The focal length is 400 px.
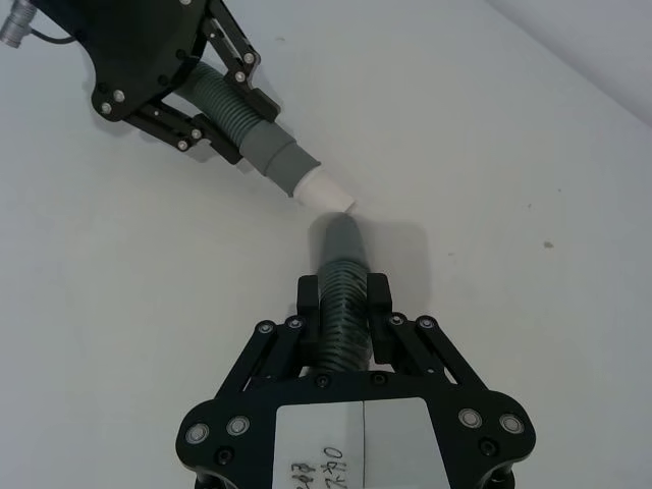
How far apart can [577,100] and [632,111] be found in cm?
8.0

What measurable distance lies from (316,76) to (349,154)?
9.9 centimetres

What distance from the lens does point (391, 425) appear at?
0.336 feet

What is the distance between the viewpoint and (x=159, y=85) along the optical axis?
237 mm

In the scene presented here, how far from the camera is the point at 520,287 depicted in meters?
0.272

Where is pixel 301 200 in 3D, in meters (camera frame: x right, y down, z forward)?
(-0.018, -0.029, 0.268)

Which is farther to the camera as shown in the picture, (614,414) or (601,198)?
(601,198)

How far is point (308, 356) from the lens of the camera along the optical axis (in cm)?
15.5

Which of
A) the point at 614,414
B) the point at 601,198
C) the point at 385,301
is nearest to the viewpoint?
the point at 385,301

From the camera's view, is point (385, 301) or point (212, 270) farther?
point (212, 270)

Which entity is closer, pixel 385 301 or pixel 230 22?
pixel 385 301

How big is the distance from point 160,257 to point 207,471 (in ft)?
0.620

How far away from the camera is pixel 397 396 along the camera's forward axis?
0.111 m

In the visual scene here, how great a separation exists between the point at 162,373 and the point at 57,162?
0.185 m

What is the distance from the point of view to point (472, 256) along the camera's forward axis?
0.931ft

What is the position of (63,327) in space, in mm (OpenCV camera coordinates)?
(-156, 49, 235)

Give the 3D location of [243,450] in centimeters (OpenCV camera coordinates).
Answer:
(-2.0, 5.0, 9.7)

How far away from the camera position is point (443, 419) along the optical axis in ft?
0.341

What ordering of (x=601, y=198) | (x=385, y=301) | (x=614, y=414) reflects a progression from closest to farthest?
1. (x=385, y=301)
2. (x=614, y=414)
3. (x=601, y=198)

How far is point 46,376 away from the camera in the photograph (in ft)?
0.724

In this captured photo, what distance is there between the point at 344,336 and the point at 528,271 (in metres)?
0.177

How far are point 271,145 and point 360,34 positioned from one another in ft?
0.749

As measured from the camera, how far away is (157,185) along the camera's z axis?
28.6 cm
